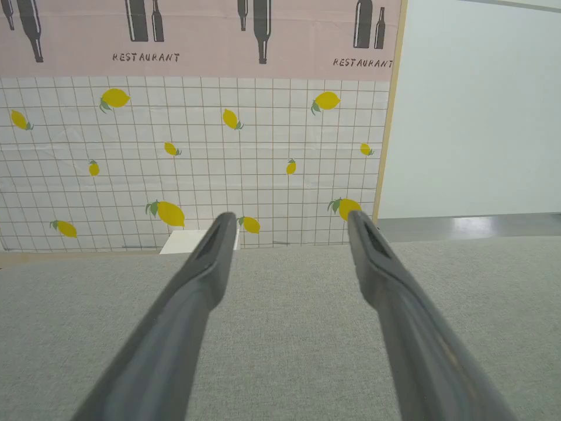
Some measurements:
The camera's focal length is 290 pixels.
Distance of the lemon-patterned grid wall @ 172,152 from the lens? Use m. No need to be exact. 0.87 m or so.
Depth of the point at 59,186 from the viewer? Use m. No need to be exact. Roughly 0.89 m.
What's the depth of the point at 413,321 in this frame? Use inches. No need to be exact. Looks like 3 in.
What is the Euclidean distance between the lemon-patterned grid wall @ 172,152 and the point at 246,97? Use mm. 279 mm
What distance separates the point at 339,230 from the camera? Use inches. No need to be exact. Approximately 40 in.
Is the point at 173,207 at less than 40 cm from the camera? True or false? False.
